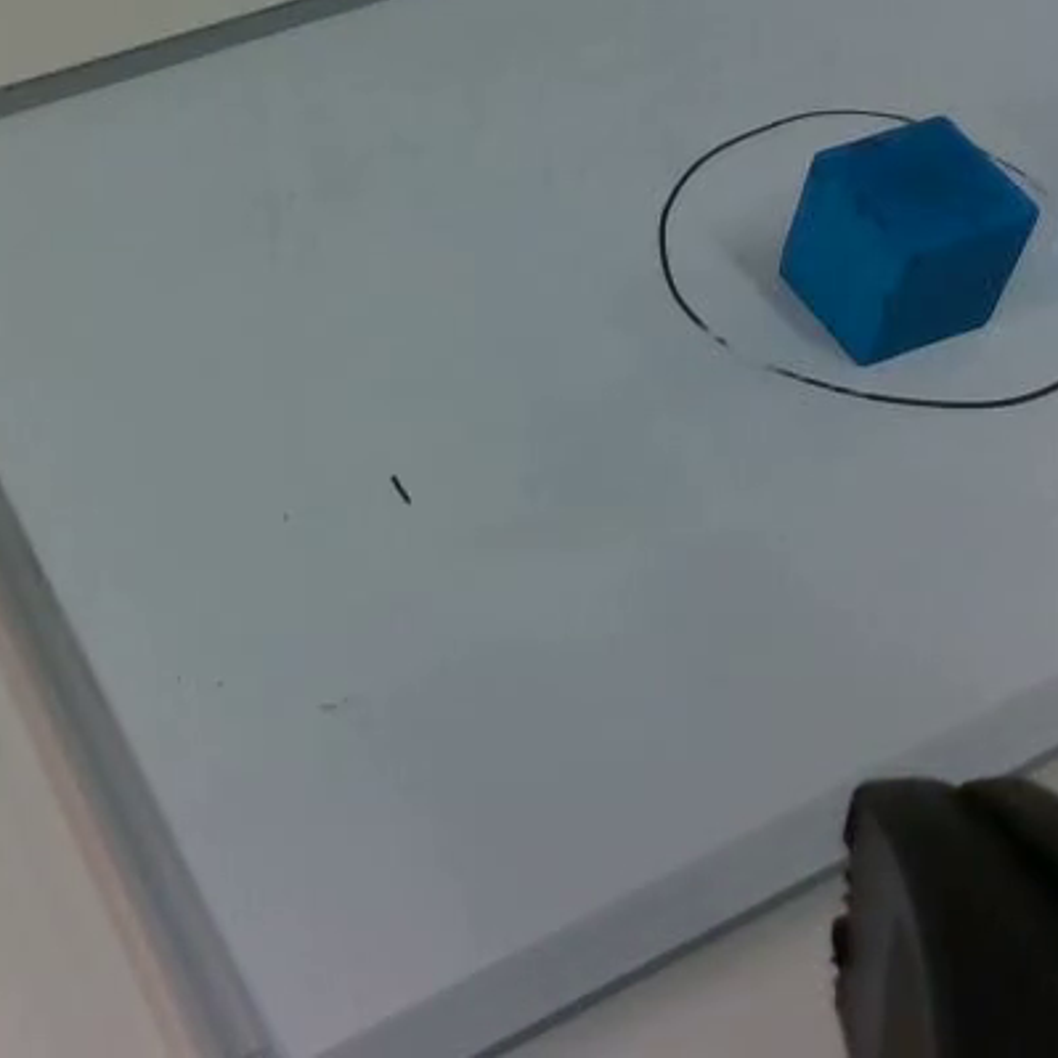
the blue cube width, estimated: 78 mm.
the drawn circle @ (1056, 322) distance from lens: 528 mm.
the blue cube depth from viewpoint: 482 mm.
